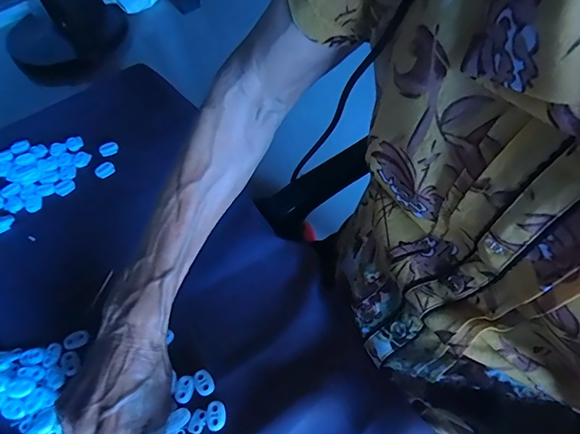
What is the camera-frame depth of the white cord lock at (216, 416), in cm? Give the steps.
Edges: (215, 400), (215, 431)
True size across the line of sight ≈ 2.5 cm
Size in pixels = 431 − 400 = 31 px
Focal length ≈ 410 px
Distance from the camera = focal length × true size ÷ size in pixels = 410 × 2.5 ÷ 31 = 33.1 cm
